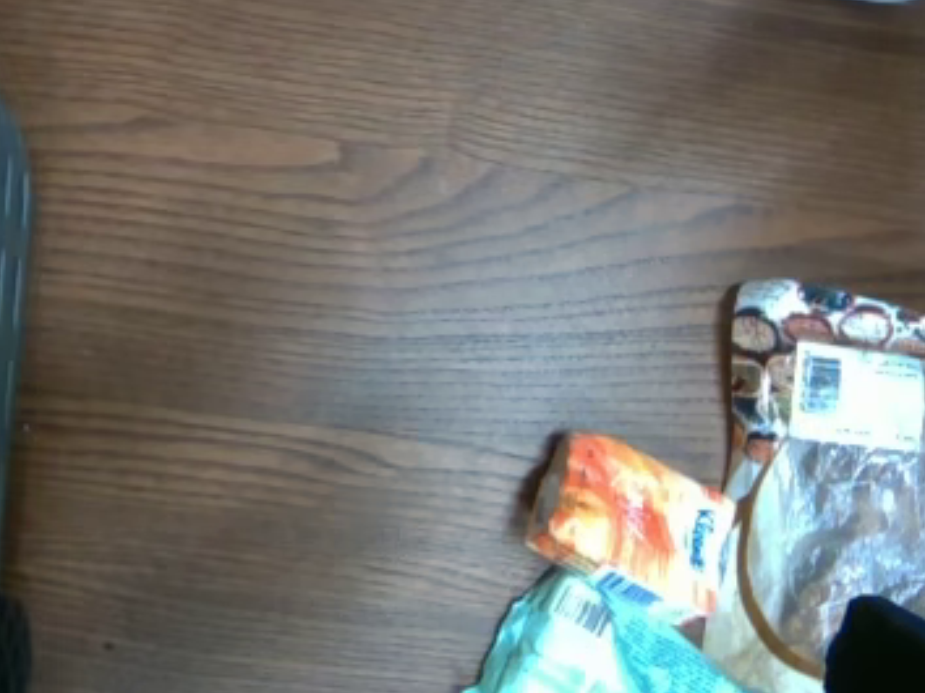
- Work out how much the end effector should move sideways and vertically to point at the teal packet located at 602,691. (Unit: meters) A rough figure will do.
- Right 0.07 metres and down 0.20 metres
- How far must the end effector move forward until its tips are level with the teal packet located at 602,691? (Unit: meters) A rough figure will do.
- About 0.17 metres
